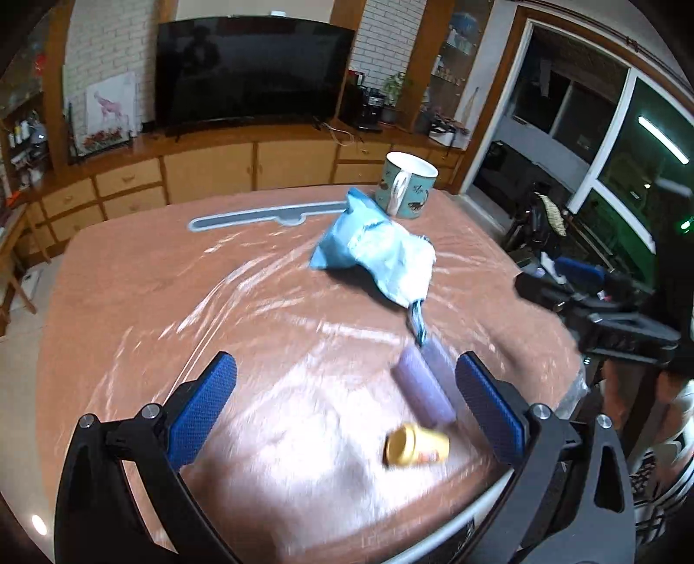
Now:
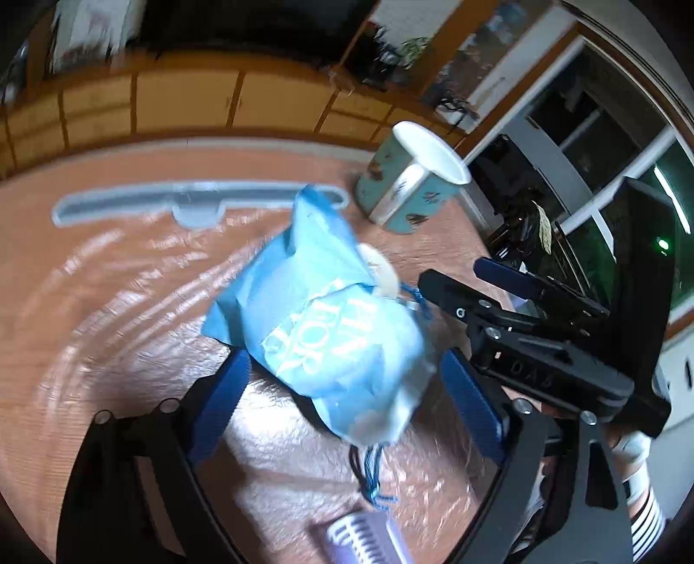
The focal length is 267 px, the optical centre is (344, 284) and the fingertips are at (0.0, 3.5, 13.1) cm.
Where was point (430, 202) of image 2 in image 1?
[418, 192]
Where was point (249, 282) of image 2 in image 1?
[335, 227]
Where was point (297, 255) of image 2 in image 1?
[354, 212]
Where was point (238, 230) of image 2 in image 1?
[316, 223]
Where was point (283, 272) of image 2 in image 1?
[349, 219]
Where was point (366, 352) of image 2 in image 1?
[394, 244]
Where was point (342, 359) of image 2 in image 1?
[384, 248]
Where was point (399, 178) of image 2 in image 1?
[394, 181]
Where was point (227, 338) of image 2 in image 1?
[325, 264]
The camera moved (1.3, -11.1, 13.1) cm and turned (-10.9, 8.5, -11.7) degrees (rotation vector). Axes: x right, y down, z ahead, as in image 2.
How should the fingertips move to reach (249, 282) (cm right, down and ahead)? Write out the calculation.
Match in image 1: (335, 227)
Lens distortion: small
With the camera's turn undone = (335, 227) rotated by (10.9, -8.5, 11.7) degrees = (311, 165)
Shift in y = 165 − 282 = -117 px
Pixels from centre = 165 − 284 = -119 px
Depth = (focal length × move down − pixels from centre × move ahead) / shift = (267 × (-11.1) − (-119) × 13.1) / (-117) = (-2963.7 − (-1558.9)) / (-117) = -1404.8 / (-117) = 12.0 cm
Right of the camera ≈ -4.5 cm
Down from the camera ≈ -0.1 cm
From the fingertips = (right, down, depth) − fingertips = (-4.5, -0.1, 12.0) − (0.0, 3.5, 13.1) = (-4.5, -3.6, -1.1) cm
If I closed now, would that point be between the fingertips? no
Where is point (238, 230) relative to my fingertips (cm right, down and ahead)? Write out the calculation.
Match in image 1: (316, 223)
Lens distortion: small
With the camera's turn undone = (316, 223) rotated by (10.9, -8.5, 11.7) degrees = (292, 155)
Shift in y = 155 − 230 = -75 px
Pixels from centre = 155 − 284 = -129 px
Depth = (focal length × move down − pixels from centre × move ahead) / shift = (267 × (-11.1) − (-129) × 13.1) / (-75) = (-2963.7 − (-1689.9)) / (-75) = -1273.8 / (-75) = 17.0 cm
Right of the camera ≈ -7.2 cm
Down from the camera ≈ -3.7 cm
From the fingertips = (right, down, depth) − fingertips = (-7.2, -3.7, 17.0) − (0.0, 3.5, 13.1) = (-7.2, -7.2, 3.9) cm
If I closed now, would that point be between the fingertips? no
